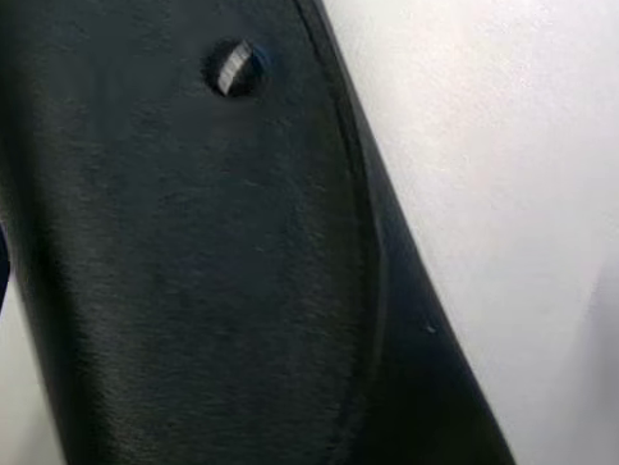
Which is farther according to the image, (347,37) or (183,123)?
(347,37)

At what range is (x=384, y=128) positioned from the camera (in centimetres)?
16.9

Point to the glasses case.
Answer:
[202,233]

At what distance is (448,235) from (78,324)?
72 millimetres

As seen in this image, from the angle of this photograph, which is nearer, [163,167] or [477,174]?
[163,167]

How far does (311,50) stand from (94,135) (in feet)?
0.131

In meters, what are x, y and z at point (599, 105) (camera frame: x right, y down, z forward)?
(0.056, -0.024, 0.164)

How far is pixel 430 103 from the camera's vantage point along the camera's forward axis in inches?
6.65

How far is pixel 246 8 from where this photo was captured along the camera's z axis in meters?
0.143

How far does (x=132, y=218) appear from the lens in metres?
0.138

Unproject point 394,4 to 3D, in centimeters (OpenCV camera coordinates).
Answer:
(1.7, -4.7, 17.5)

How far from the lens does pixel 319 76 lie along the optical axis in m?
0.139

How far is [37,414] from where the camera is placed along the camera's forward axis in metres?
0.166

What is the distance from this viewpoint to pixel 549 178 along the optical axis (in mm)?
162

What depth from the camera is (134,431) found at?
0.131m

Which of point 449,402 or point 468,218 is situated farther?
point 468,218

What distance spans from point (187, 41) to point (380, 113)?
0.045m
